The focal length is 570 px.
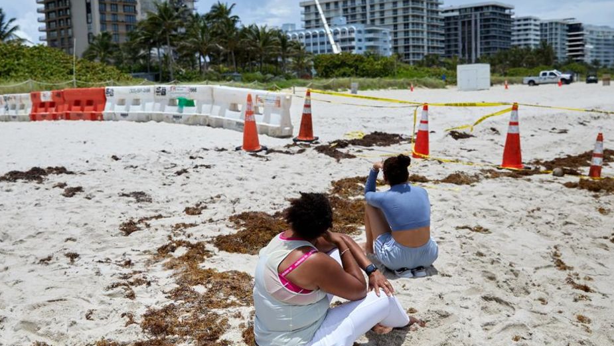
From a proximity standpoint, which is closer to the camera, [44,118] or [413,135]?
[413,135]

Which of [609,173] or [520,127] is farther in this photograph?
[520,127]

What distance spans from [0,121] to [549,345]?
19114 millimetres

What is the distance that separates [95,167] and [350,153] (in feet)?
14.7

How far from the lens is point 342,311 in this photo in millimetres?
3663

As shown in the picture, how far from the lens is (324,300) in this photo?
362 centimetres

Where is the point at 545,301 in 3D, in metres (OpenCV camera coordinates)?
(1.81, 0.97, 4.43)

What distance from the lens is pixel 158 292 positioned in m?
4.59

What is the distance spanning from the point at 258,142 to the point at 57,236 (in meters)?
5.37

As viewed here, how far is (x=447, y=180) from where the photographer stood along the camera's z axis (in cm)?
848

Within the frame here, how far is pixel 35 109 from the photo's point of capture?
17767 millimetres

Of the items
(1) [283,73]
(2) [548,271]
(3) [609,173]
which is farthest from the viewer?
(1) [283,73]

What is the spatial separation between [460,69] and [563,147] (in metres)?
32.6

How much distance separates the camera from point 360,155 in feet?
34.0

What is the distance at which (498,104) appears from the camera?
11.3m

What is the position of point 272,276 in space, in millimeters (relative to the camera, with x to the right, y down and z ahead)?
(-206, 614, 3404)

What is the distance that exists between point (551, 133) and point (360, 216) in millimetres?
9628

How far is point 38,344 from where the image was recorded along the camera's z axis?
147 inches

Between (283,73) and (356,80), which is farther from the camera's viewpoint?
(283,73)

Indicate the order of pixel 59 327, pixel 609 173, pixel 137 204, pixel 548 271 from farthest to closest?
pixel 609 173 → pixel 137 204 → pixel 548 271 → pixel 59 327

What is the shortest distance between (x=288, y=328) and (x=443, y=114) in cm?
1544

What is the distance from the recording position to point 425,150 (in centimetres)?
1041

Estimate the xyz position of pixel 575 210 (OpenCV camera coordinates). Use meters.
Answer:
(3.15, 0.44, 6.85)
